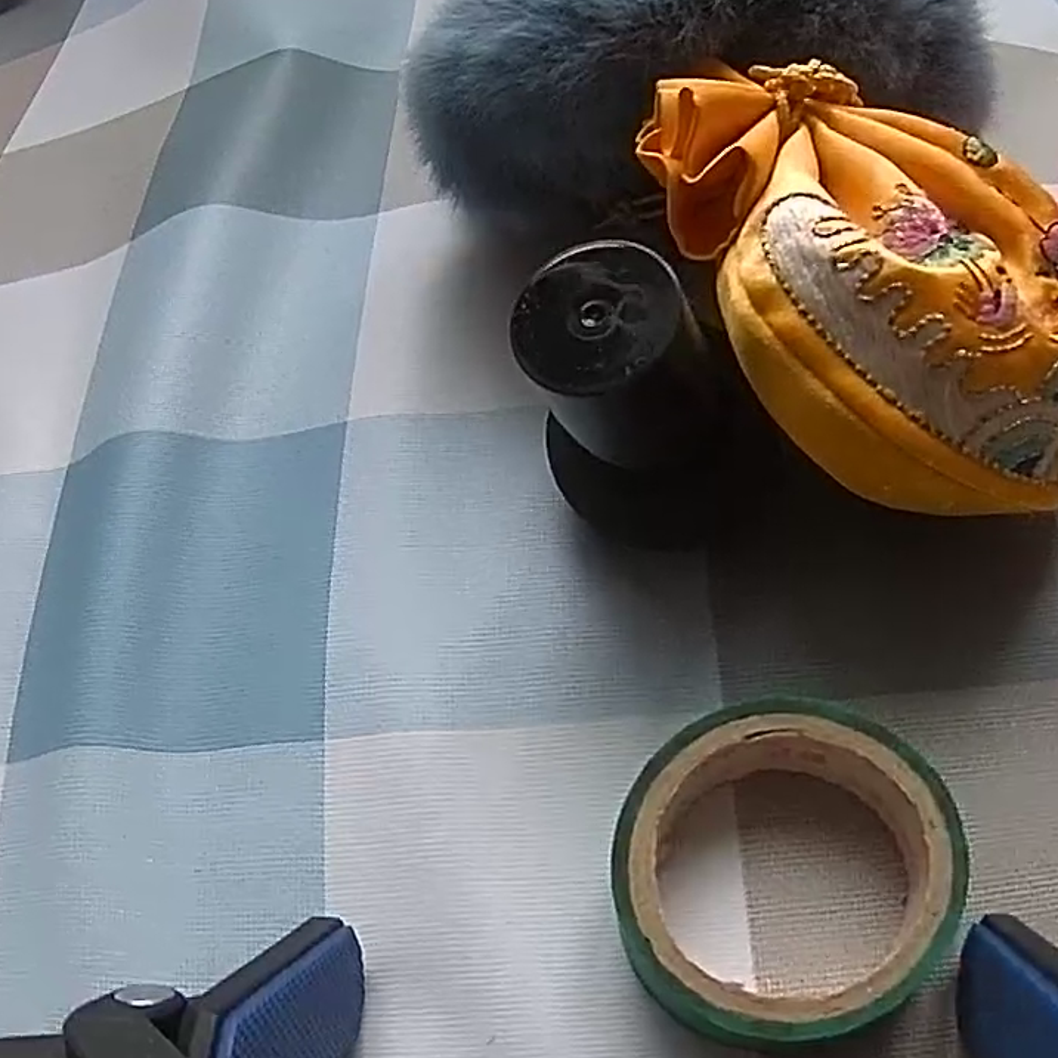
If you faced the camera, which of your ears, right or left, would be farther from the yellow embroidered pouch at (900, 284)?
right
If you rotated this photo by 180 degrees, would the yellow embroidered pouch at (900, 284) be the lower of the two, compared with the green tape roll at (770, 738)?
yes
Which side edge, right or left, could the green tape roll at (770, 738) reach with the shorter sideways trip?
right
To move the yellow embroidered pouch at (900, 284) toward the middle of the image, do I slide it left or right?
left
